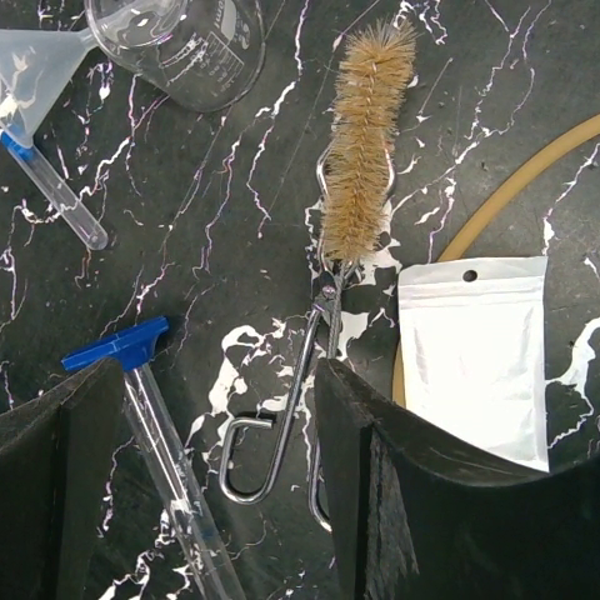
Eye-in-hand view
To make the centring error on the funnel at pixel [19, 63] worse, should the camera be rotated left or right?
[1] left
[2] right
[2]
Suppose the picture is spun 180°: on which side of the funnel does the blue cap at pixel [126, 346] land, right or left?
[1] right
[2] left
[2]
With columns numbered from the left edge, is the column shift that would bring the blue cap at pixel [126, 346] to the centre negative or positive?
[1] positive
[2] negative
[1]
